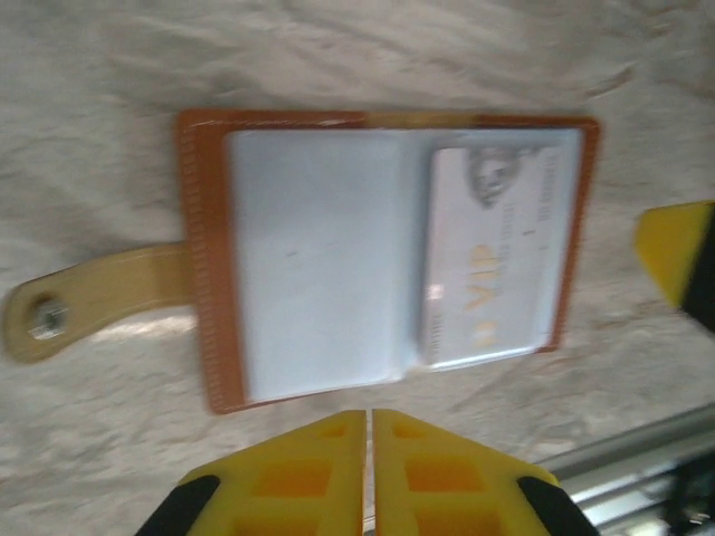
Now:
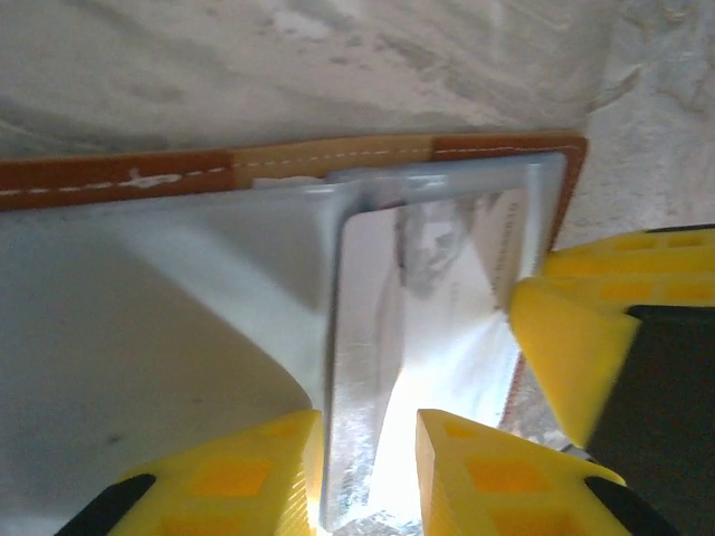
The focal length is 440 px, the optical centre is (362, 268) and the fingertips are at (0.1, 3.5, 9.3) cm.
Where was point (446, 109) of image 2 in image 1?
[473, 95]
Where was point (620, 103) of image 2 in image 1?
[620, 90]
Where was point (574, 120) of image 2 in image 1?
[578, 102]
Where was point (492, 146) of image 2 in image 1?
[519, 122]
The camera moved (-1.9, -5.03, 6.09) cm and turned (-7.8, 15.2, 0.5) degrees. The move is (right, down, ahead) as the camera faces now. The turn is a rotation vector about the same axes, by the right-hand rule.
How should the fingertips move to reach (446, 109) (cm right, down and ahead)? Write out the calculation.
In image 1: (473, 95)
Lens distortion: small
With the camera's turn undone = (473, 95) rotated by (7.8, -15.2, -0.5) degrees = (355, 28)
Parallax in x = 355 − 446 = -91 px
Pixels from centre = 355 − 362 = -7 px
Depth = (focal length × move right − pixels from centre × move ahead) ÷ parallax = (440 × (-1.9) − (-7) × 6.09) ÷ (-91) = (-836 − (-42.63)) ÷ (-91) = -793.37 ÷ (-91) = 8.7 cm
Right of the camera = (x − centre x) × depth ÷ focal length = (446 − 362) × 8.7 ÷ 440 = 1.7 cm
Down from the camera = (y − centre y) × depth ÷ focal length = (109 − 268) × 8.7 ÷ 440 = -3.1 cm
Offset = (right, down, depth) − fingertips = (1.7, -3.1, 8.7) − (0.1, 3.5, 9.3) = (1.6, -6.6, -0.6) cm
Would the fingertips close on that exact spot? no
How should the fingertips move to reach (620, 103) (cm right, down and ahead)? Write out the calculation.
In image 1: (620, 90)
Lens distortion: small
With the camera's turn undone = (620, 90) rotated by (7.8, -15.2, -0.5) degrees = (490, 39)
Parallax in x = 490 − 620 = -130 px
Pixels from centre = 490 − 362 = 128 px
Depth = (focal length × move right − pixels from centre × move ahead) ÷ parallax = (440 × (-1.9) − 128 × 6.09) ÷ (-130) = (-836 − 779.52) ÷ (-130) = -1615.52 ÷ (-130) = 12.4 cm
Right of the camera = (x − centre x) × depth ÷ focal length = (620 − 362) × 12.4 ÷ 440 = 7.3 cm
Down from the camera = (y − centre y) × depth ÷ focal length = (103 − 268) × 12.4 ÷ 440 = -4.7 cm
Offset = (right, down, depth) − fingertips = (7.3, -4.7, 12.4) − (0.1, 3.5, 9.3) = (7.2, -8.2, 3.1) cm
Would the fingertips close on that exact spot? no
